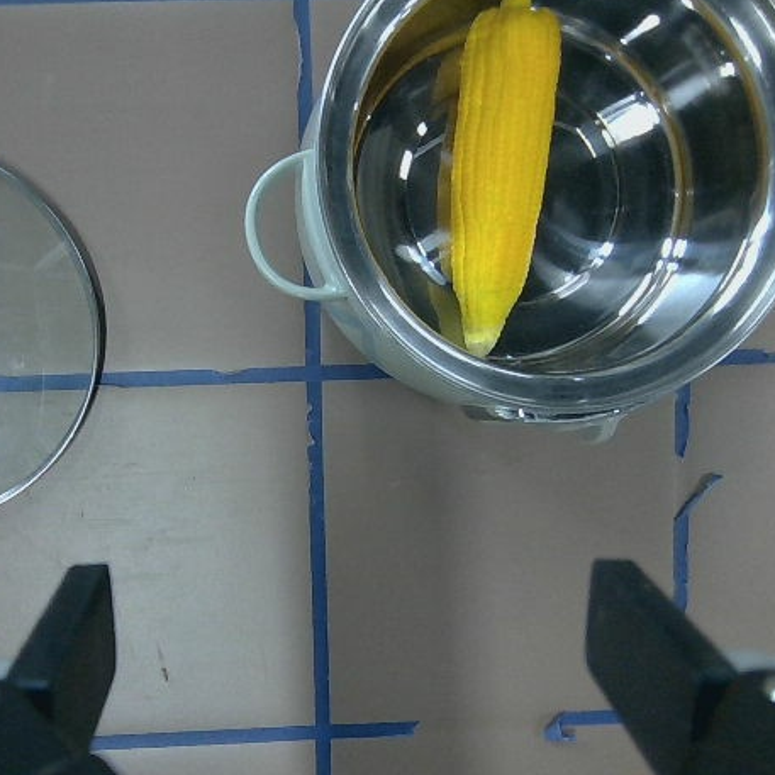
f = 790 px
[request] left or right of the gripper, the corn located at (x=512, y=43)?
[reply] right
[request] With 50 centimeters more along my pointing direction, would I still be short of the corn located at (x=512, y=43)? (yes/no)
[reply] No
